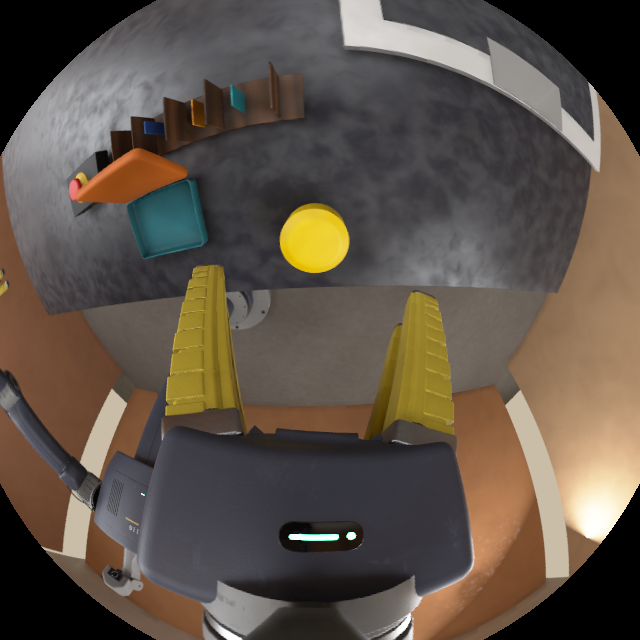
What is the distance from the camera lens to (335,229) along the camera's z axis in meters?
0.27

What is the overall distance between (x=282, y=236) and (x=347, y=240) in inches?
3.50

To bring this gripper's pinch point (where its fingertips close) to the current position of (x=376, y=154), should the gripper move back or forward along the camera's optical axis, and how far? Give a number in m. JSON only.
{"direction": "forward", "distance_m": 0.098}

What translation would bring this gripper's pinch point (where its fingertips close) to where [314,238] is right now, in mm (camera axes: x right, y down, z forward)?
(-4, -95, 127)

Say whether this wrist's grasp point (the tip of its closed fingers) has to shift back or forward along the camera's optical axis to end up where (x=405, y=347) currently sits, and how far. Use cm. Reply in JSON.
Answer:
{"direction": "back", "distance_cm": 5.3}

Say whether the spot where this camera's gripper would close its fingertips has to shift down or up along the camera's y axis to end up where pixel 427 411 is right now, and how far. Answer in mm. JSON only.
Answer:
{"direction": "down", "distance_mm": 45}

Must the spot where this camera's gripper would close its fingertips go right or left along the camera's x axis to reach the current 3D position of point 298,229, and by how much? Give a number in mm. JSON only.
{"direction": "left", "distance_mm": 25}

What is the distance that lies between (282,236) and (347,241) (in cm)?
8.9

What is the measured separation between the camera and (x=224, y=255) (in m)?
0.35

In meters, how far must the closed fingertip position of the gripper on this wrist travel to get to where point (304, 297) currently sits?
1.17

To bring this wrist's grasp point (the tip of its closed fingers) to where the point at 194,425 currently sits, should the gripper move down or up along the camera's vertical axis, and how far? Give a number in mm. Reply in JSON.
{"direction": "down", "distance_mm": 42}

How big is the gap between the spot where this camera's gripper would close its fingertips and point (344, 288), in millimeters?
1139

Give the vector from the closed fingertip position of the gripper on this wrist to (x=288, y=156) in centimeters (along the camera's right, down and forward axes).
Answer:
(-4.3, -22.4, 10.3)

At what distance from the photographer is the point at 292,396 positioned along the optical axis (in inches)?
80.28

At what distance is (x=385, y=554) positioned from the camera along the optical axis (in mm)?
27

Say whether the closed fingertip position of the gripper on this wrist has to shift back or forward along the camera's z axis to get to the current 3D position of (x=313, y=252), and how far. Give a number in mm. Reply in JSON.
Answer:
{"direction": "forward", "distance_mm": 140}

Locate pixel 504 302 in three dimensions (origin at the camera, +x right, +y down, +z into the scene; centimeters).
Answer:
(148.4, -14.1, 129.4)

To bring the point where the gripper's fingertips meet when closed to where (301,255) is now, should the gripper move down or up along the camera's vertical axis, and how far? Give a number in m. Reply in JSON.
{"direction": "up", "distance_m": 0.077}

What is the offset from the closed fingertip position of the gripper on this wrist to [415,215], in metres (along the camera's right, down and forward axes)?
(0.159, -0.159, 0.156)

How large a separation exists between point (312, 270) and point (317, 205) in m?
0.10
